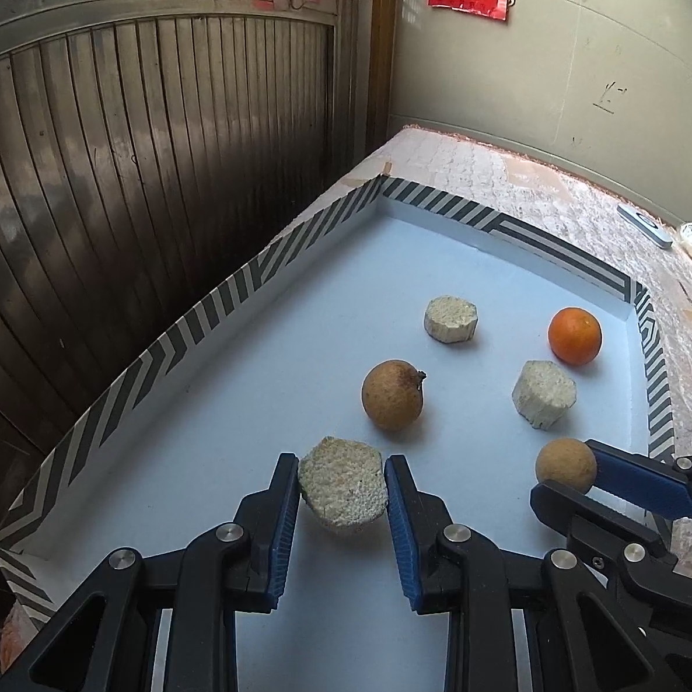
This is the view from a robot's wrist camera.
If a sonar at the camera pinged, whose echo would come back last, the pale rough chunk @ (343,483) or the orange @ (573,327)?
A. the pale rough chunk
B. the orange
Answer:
B. the orange
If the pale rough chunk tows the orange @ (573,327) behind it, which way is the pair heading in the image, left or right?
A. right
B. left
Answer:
B. left
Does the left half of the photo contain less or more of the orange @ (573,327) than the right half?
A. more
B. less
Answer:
B. less
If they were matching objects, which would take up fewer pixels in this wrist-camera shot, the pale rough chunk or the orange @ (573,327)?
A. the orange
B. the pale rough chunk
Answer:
A. the orange
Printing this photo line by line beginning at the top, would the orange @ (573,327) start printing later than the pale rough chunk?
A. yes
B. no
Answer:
B. no
